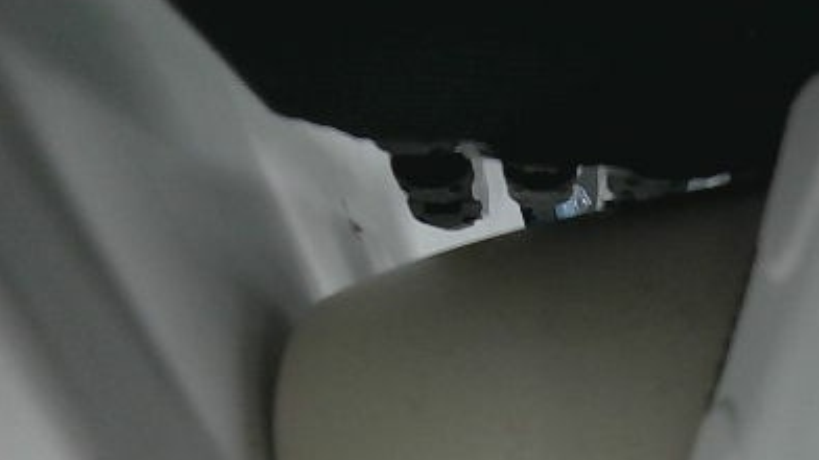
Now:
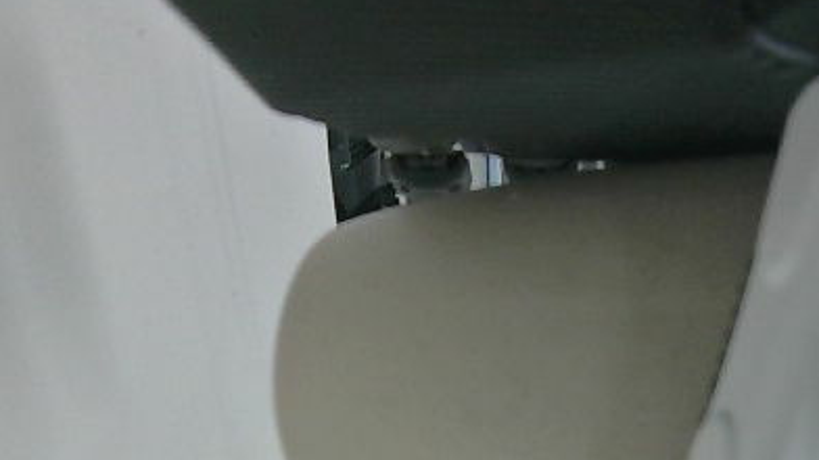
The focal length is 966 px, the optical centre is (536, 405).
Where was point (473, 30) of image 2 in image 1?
on the gripper
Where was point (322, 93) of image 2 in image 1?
on the gripper
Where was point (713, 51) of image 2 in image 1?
on the gripper
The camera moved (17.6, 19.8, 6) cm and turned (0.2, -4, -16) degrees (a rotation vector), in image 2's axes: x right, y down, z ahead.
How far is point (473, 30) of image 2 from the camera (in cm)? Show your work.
In image 1: it moves with the camera, so can't triangulate
Depth ≈ 8.2 cm
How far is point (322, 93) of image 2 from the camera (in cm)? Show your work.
In image 1: it moves with the camera, so can't triangulate
Depth ≈ 9.5 cm
